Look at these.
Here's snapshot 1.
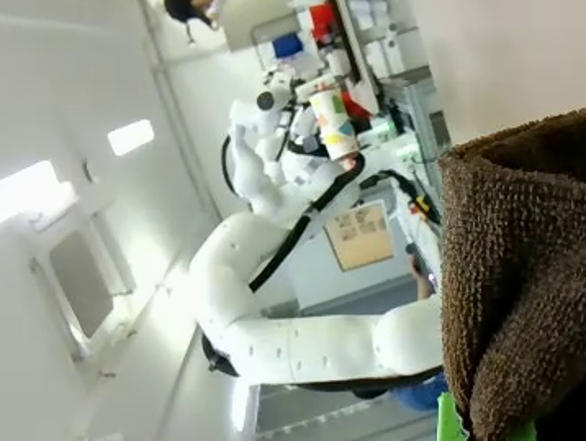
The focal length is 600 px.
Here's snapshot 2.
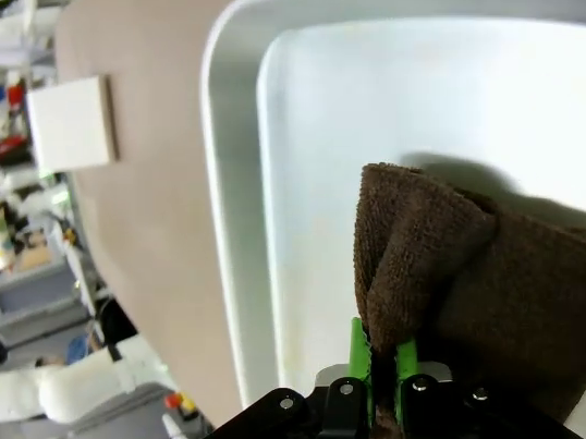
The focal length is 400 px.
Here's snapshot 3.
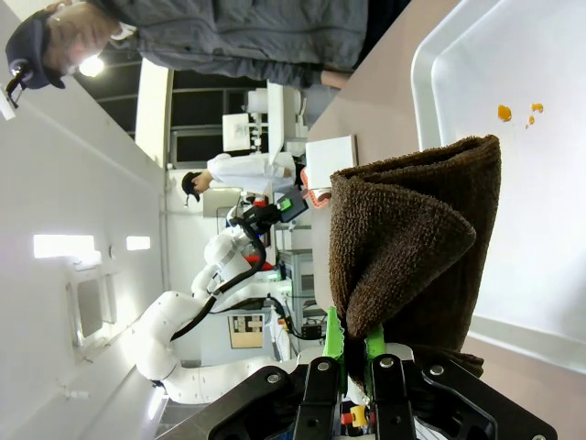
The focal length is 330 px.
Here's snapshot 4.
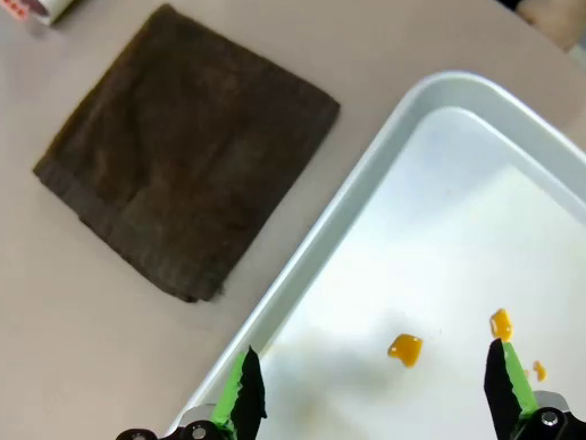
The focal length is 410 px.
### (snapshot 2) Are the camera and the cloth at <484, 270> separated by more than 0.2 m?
no

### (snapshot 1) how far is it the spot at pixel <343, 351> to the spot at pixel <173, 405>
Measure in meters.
Around 2.86 m, point to point.

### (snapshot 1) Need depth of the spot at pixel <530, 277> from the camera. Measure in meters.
The camera is 0.11 m from the spot at pixel <530, 277>.

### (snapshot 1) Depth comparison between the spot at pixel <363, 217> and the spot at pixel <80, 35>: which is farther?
Probably the spot at pixel <80, 35>.

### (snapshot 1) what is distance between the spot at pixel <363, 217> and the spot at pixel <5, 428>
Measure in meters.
The distance is about 2.12 m.

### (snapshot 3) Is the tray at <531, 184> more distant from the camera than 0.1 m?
yes

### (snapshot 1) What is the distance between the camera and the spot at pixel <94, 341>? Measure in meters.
Roughly 2.91 m.

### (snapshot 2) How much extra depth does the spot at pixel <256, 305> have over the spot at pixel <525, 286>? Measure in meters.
Around 0.14 m, I think.

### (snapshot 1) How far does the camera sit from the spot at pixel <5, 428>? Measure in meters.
I'd say 2.00 m.

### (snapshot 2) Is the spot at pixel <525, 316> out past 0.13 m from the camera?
no

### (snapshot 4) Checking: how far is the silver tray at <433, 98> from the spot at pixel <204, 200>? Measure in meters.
approx 0.16 m

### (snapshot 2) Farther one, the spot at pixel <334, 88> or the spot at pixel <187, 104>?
I'd go with the spot at pixel <187, 104>.

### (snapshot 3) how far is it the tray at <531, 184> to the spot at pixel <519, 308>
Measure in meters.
Estimated: 0.12 m.

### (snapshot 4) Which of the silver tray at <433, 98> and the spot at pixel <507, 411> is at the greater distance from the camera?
The silver tray at <433, 98> is the more distant one.

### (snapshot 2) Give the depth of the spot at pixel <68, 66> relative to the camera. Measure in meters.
I'd say 0.59 m.

